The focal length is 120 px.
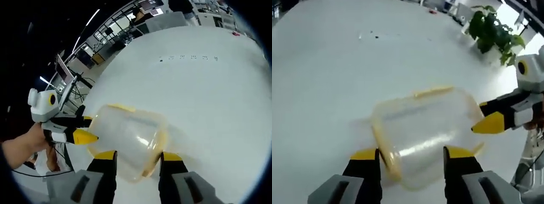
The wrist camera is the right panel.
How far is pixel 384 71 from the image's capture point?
245mm

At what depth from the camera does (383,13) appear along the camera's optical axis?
0.406m

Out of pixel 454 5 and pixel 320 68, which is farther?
pixel 454 5

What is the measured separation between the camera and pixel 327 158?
131 millimetres

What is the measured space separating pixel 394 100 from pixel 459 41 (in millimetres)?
541

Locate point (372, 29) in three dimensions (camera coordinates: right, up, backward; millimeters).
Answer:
(-116, 230, -315)

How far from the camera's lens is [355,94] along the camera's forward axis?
198 millimetres

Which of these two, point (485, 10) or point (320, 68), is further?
point (485, 10)

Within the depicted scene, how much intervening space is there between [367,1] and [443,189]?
0.816 meters

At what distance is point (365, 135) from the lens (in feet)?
0.564

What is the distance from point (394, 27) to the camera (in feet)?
1.193

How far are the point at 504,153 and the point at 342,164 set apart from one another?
1.393ft

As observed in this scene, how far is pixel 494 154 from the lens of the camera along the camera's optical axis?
242 mm

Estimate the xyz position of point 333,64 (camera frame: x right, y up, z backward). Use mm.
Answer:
(-160, 75, -207)

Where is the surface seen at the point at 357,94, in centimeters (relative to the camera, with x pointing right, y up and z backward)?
(-9.1, 1.2, -20.0)

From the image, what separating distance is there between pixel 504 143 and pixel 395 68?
407 millimetres

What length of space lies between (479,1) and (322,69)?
6.449 metres

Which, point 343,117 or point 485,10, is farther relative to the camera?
point 485,10

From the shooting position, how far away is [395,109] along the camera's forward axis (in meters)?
0.208

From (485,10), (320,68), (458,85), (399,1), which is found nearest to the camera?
(320,68)

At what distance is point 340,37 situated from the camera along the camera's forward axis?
0.823 ft

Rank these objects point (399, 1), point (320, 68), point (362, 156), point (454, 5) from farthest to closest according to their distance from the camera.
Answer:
1. point (454, 5)
2. point (399, 1)
3. point (320, 68)
4. point (362, 156)

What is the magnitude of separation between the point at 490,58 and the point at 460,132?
49.2cm
